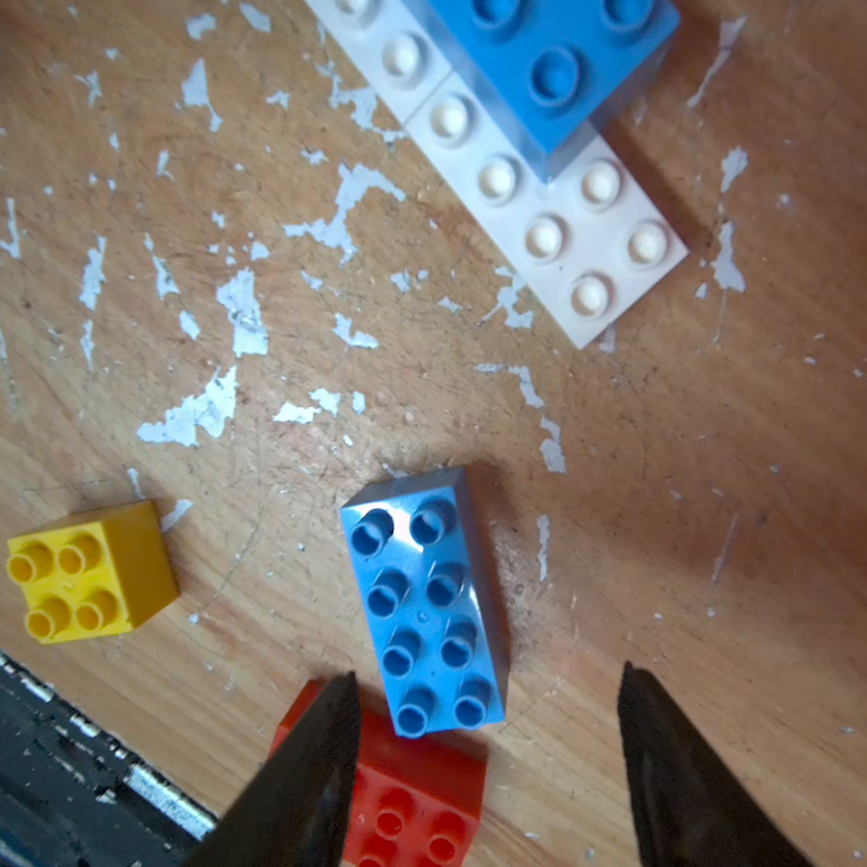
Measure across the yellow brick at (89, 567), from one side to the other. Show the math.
Actual span: about 3.4 cm
Edge pixels: (75, 515), (109, 635)
Span in the image = sqrt((109 - 75)^2 + (635 - 515)^2) = 125 px
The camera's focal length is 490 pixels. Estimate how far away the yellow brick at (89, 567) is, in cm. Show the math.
Distance = focal length * actual span / span in the image = 490 * 3.4 / 125 = 13.3 cm
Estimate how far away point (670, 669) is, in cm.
14.7
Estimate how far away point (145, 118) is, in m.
0.139
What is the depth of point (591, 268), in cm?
11.7
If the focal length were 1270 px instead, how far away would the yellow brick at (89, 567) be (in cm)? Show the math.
Distance = focal length * actual span / span in the image = 1270 * 3.4 / 125 = 34.5 cm
